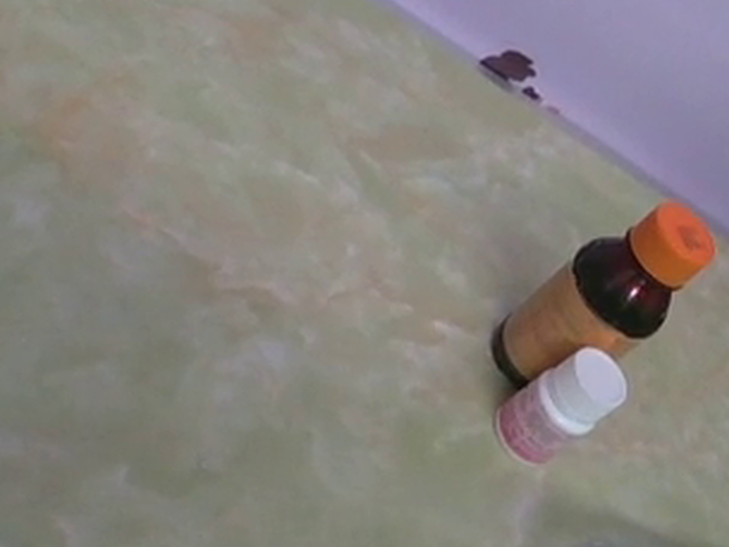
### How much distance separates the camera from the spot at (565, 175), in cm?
51 cm

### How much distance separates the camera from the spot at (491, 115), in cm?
50 cm

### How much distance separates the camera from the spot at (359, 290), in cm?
38 cm

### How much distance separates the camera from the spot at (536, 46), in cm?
54 cm

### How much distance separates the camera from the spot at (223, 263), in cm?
35 cm

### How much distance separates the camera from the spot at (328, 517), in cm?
32 cm

